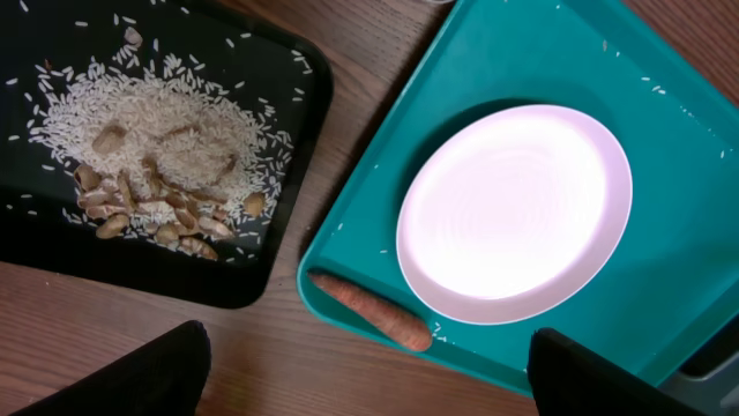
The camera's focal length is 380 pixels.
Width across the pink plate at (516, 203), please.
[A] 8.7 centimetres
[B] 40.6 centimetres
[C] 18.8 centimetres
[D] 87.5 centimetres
[C] 18.8 centimetres
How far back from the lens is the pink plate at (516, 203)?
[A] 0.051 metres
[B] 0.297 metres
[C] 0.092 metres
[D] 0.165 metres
[B] 0.297 metres
